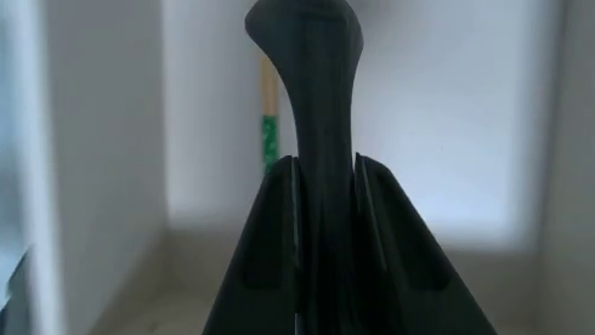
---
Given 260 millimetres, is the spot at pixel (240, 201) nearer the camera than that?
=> nope
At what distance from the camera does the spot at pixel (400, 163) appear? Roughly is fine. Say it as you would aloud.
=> three hundred thirty-six millimetres
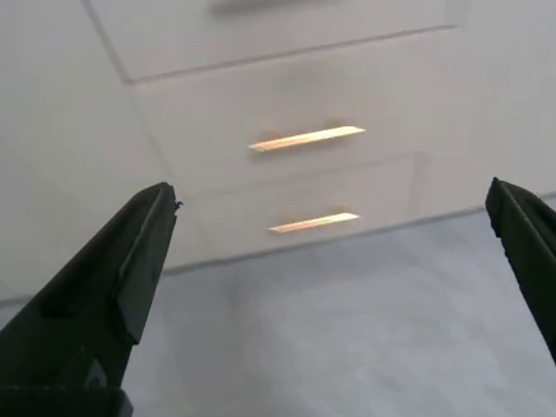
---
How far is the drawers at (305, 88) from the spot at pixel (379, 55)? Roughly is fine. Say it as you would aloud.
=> one hundred eight millimetres
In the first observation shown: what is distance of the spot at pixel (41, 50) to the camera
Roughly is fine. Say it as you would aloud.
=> two hundred forty-four millimetres
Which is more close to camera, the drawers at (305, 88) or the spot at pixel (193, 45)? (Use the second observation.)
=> the spot at pixel (193, 45)
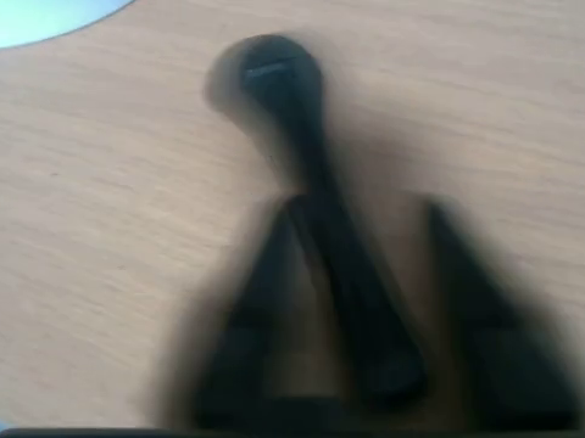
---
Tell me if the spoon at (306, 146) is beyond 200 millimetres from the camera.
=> nope
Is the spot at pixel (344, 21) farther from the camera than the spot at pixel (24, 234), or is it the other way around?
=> the spot at pixel (344, 21)
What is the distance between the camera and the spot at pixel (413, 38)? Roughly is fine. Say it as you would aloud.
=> two hundred two millimetres
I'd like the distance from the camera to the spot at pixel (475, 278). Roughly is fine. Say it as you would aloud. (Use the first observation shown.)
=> three hundred forty-three millimetres
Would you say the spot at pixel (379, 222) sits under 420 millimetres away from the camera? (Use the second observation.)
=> nope
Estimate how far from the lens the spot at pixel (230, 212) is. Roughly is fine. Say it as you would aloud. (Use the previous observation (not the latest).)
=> seven hundred seventy-five millimetres
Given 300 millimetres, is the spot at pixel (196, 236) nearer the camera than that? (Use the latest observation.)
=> yep
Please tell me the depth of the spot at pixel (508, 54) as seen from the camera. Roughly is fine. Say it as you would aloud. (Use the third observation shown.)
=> one hundred eighty-nine millimetres
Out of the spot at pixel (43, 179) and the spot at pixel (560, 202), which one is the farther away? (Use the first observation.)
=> the spot at pixel (560, 202)
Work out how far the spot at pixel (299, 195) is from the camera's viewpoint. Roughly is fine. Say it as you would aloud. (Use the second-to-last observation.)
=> seven hundred sixty-seven millimetres
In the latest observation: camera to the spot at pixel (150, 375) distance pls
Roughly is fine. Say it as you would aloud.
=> one hundred twenty-three millimetres
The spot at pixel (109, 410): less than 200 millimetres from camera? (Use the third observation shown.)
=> yep
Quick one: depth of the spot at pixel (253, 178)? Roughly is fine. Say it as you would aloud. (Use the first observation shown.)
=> three hundred seventy-five millimetres
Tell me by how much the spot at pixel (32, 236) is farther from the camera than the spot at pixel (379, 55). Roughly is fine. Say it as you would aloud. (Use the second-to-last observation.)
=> two hundred one millimetres
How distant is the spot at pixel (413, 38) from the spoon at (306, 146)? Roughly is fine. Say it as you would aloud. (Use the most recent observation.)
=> one hundred ten millimetres
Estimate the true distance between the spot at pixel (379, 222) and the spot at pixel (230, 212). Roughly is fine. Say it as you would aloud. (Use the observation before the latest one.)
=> three hundred thirty-three millimetres
